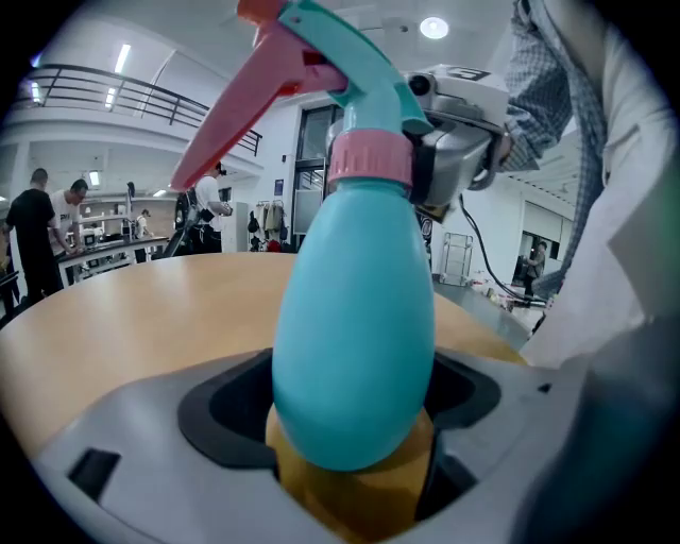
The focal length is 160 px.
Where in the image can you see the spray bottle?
(356,318)

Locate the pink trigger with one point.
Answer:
(230, 123)

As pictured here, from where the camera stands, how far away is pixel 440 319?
245 millimetres

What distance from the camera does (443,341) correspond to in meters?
0.185
